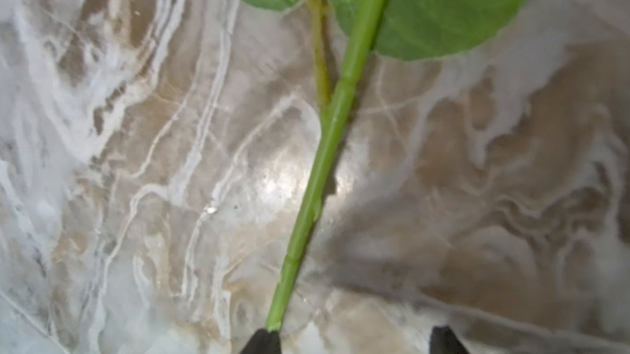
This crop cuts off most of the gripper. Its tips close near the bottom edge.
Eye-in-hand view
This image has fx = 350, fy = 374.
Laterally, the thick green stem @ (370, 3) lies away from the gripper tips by 3 millimetres to the right.
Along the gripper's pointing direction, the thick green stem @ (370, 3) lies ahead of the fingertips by 17 millimetres.
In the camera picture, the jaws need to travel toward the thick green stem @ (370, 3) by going up.
